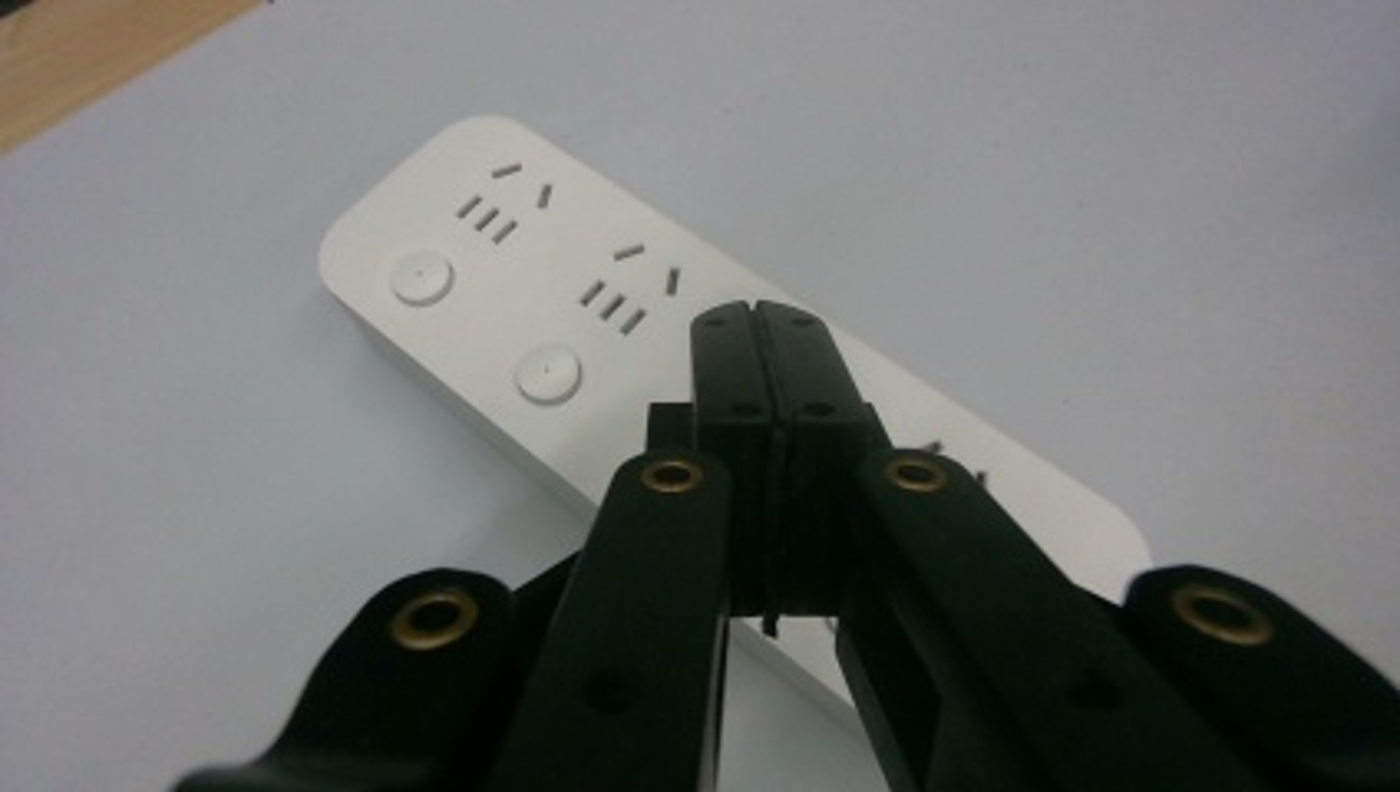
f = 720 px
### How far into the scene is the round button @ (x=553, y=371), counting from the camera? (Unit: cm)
16.1

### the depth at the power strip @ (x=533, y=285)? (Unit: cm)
17.2

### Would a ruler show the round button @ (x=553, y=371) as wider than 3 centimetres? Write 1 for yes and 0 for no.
0

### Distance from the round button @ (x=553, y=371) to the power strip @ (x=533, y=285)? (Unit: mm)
25

